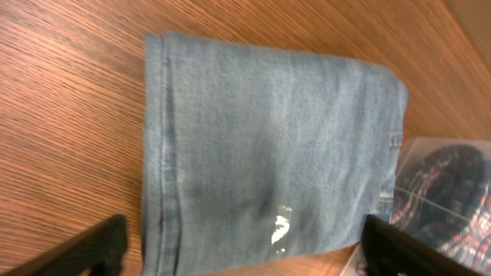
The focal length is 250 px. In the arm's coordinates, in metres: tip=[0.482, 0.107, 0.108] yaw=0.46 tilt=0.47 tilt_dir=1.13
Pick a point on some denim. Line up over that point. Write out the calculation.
Denim: pixel (273, 122)
Going straight down, the gripper lands at: (201, 170)
Gap right in the picture ~ 0.051 m
Gap up in the picture ~ 0.031 m
Picture right, in the arm's axes = (cos(yaw), sin(yaw)) = (cos(0.46), sin(0.46)) = (0.896, 0.444)
Picture up, in the arm's axes = (-sin(yaw), cos(yaw)) = (-0.444, 0.896)
Move = gap right * picture right + gap up * picture up = 0.051 * (0.896, 0.444) + 0.031 * (-0.444, 0.896) = (0.032, 0.050) m
Goal = tip + move = (0.482, 0.107) + (0.032, 0.050) = (0.514, 0.157) m
Length of the move = sqrt(0.032**2 + 0.050**2) = 0.059 m
Lined up already (within 0.02 m)? 0.059 >= 0.02, so no
